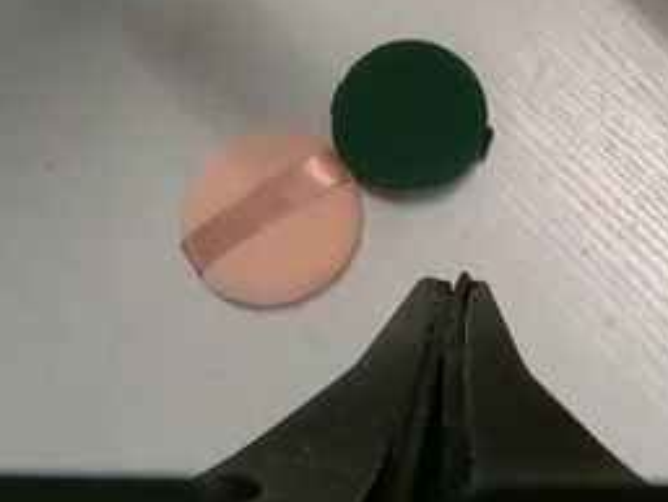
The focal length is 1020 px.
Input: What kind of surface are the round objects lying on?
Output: A pale, whitish flat surface
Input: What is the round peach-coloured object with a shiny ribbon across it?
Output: A cosmetic powder puff
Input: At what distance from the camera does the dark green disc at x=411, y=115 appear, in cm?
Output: ~33.0 cm
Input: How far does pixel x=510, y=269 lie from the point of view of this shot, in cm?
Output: ~32.0 cm
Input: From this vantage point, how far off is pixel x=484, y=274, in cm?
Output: ~32.2 cm
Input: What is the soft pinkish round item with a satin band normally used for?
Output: It is normally used to apply makeup to the face.
